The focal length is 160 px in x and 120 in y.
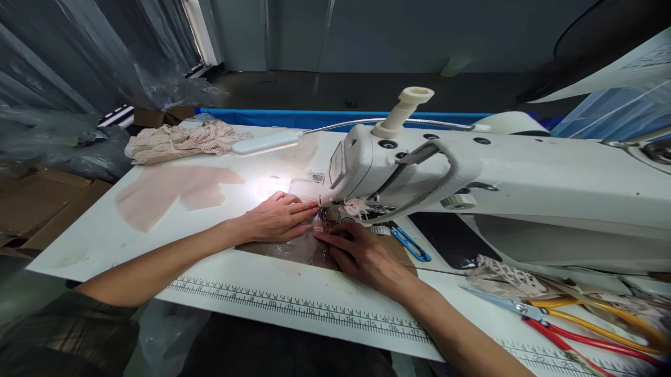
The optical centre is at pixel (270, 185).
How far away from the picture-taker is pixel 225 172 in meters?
0.380

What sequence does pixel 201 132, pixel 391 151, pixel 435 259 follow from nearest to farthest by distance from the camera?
pixel 391 151 → pixel 435 259 → pixel 201 132

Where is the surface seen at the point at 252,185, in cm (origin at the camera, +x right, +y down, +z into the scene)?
(-4.0, 0.0, 35.6)

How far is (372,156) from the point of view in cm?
11.6

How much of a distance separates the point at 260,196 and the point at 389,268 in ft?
0.791

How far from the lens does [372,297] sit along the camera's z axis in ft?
0.745

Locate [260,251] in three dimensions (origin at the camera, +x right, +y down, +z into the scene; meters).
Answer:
(-0.017, 0.145, 0.270)

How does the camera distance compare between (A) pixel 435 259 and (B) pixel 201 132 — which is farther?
(B) pixel 201 132

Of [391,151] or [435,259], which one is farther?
[435,259]

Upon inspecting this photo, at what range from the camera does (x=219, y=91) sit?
6.251 feet

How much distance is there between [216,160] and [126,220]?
241mm

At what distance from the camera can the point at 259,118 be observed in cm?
58.4

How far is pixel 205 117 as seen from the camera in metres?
0.583

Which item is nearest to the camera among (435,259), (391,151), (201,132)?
(391,151)

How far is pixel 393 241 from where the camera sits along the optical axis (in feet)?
0.899

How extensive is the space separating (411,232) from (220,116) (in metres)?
0.681

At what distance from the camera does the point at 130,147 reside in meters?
0.356

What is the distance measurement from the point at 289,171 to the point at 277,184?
51mm

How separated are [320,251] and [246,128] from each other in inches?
17.24

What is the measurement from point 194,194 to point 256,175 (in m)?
0.141

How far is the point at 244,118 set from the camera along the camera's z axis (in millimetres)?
586

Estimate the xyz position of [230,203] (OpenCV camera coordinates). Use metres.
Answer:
(-0.080, 0.051, 0.329)
